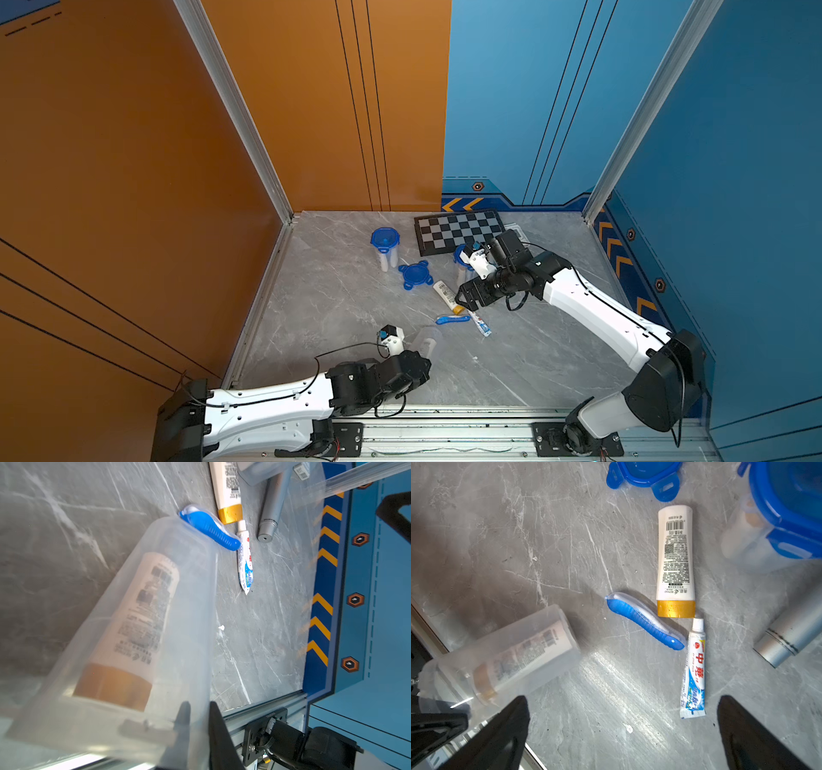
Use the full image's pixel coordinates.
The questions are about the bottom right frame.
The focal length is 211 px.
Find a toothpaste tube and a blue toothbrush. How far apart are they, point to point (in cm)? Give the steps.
Toothpaste tube: at (693, 670), depth ≈ 23.1 cm
Blue toothbrush: at (645, 619), depth ≈ 25.0 cm
Gap in the image plane ≈ 7.0 cm
Depth gap = 25.0 - 23.1 = 1.9 cm
Distance = sqrt(gap in the image plane^2 + depth gap^2) = sqrt(7.0^2 + 1.9^2) = 7.3 cm
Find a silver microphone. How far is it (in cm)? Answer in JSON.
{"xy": [817, 611], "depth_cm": 19.4}
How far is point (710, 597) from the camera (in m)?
0.25
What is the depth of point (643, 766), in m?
0.25
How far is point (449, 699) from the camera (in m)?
0.20
